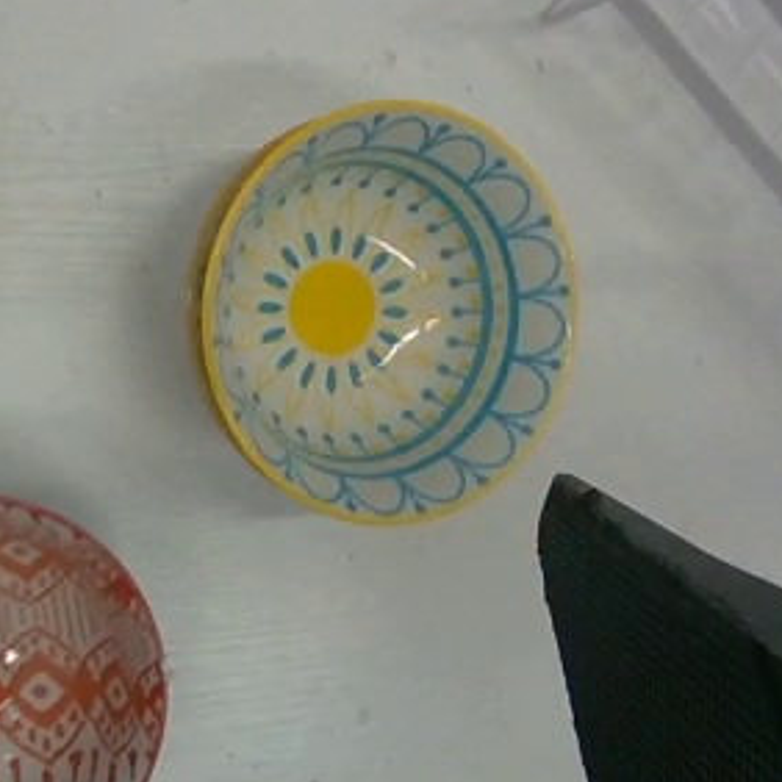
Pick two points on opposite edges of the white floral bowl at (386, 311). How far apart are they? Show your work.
Actual size ~ 11.9 cm
Opposite edges: (388, 103), (388, 519)
Apparent size = 519 - 103 = 416 px
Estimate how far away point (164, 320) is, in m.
0.359
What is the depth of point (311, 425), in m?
0.345
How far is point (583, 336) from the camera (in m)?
0.402
